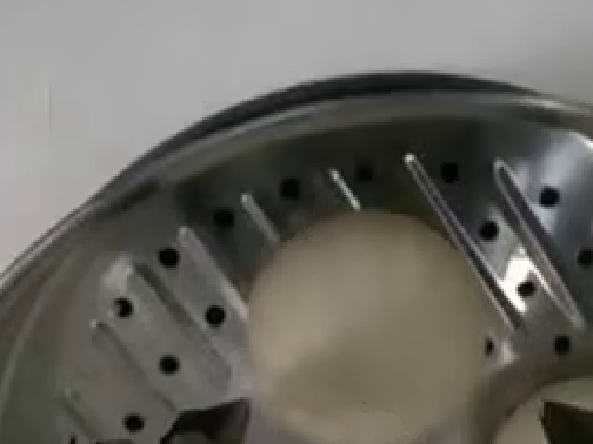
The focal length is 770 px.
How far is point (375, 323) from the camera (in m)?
0.213
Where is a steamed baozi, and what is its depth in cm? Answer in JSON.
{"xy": [358, 330], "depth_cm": 21.2}
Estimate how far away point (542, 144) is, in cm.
25.2
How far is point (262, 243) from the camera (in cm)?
25.6
